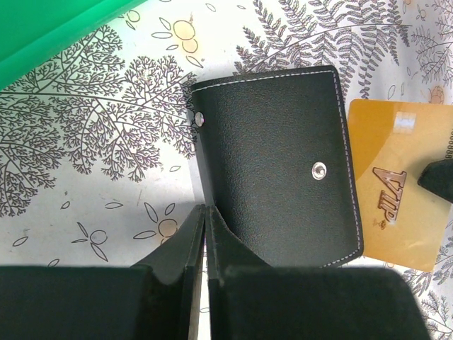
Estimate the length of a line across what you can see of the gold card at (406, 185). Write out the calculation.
Real size ≈ 8.3 cm
Edge pixels: (401, 265), (412, 103)
Apparent size = √((412 - 401)² + (265 - 103)²) = 162 px
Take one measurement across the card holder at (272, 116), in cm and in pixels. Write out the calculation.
Real size ≈ 7.7 cm
Edge pixels: (204, 182), (351, 161)
Apparent size = √((351 - 204)² + (182 - 161)²) = 148 px
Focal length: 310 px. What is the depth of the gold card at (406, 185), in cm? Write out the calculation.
Distance = focal length · real size / apparent size = 310 · 8.3 / 162 = 15.9 cm
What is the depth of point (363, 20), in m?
0.20
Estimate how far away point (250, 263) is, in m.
0.08
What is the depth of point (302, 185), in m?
0.15
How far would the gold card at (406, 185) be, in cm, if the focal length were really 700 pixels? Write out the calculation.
Distance = focal length · real size / apparent size = 700 · 8.3 / 162 = 35.9 cm
